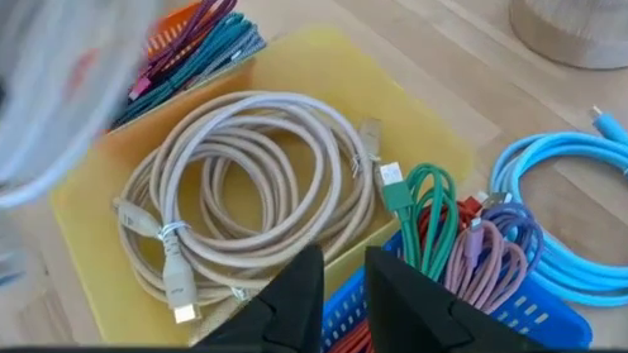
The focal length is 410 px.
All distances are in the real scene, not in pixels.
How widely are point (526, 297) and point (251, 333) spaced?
21.1 centimetres

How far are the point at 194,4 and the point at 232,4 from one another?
0.178 ft

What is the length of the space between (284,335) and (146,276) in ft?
0.83

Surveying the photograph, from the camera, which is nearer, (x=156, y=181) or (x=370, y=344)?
(x=370, y=344)

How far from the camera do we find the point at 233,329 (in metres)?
0.06

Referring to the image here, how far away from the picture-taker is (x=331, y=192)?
271 millimetres

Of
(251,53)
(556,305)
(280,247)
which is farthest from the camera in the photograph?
(251,53)

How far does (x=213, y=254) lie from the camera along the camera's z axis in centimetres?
26.3

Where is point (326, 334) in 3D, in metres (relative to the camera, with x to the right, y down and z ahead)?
(0.007, 0.092, 0.235)

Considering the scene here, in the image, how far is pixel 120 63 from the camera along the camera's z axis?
166 mm

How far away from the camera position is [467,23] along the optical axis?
17.06 inches

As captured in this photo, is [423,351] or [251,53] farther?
[251,53]

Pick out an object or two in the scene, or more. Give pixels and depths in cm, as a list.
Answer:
- tray (96, 208): 32.7 cm

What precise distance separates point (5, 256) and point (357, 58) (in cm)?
33.8

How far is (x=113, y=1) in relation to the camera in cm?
16.8

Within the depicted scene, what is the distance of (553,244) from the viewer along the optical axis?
27.9 centimetres

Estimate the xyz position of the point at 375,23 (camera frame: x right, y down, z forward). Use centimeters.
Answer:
(6.5, -16.2, 44.6)

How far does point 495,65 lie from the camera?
0.40 m
